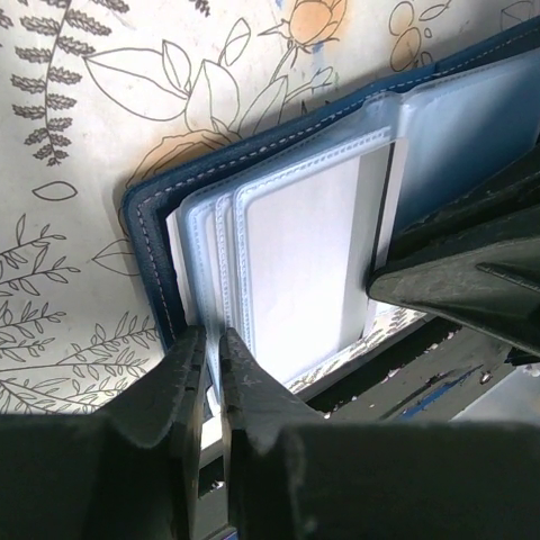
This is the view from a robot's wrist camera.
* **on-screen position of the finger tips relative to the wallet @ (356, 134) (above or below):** Below.
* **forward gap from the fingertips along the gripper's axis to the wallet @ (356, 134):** 30mm.
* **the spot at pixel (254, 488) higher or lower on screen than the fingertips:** Lower.
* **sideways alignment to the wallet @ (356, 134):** Right: 39mm.
